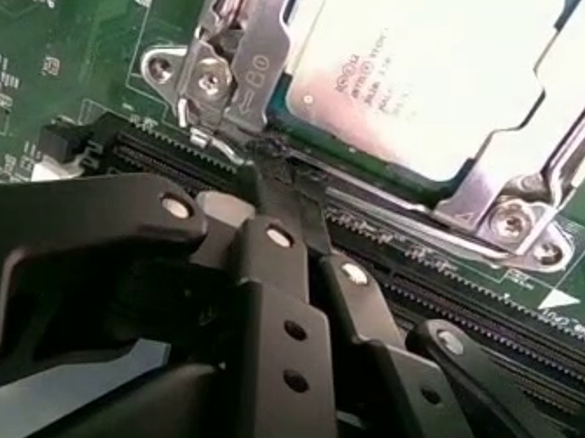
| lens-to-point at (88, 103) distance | 16.1 cm. |
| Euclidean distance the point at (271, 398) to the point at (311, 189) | 7.6 cm. |
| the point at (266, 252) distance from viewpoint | 11.1 cm. |
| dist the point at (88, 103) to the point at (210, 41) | 3.8 cm. |
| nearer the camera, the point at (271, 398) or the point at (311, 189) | The point at (271, 398). |
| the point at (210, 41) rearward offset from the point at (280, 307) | 4.7 cm. |
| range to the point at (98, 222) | 9.5 cm. |
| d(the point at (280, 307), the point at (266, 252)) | 1.7 cm. |
